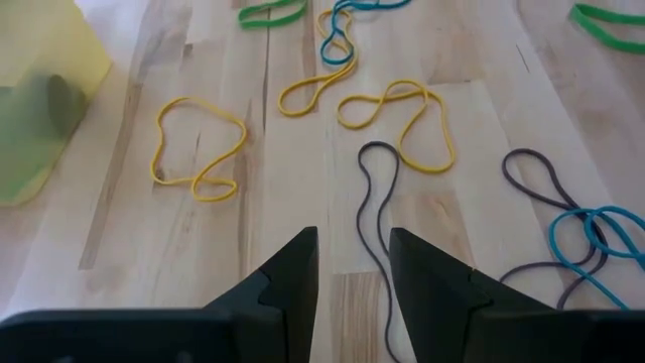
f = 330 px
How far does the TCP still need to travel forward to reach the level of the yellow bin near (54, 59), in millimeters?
188 mm.
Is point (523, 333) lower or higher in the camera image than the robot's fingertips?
Lower.
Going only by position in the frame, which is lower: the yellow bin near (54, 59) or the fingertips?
The fingertips.
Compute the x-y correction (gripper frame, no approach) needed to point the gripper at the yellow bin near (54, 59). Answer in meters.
0.234 m to the left, 0.061 m up.
